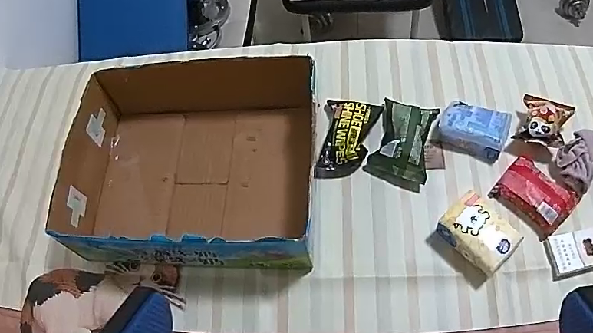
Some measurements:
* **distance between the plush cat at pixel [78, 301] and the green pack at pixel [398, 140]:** 51.1 centimeters
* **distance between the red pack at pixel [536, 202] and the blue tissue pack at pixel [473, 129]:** 13.7 centimeters
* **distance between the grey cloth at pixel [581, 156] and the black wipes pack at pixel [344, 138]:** 34.3 centimeters
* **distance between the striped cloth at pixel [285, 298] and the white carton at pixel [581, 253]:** 40.1 centimeters
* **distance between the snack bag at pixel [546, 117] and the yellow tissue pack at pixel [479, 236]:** 22.3 centimeters
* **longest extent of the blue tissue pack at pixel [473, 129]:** 10.6 centimeters
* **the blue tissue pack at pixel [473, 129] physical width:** 7.3 centimeters
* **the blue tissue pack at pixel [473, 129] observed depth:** 65.8 centimeters
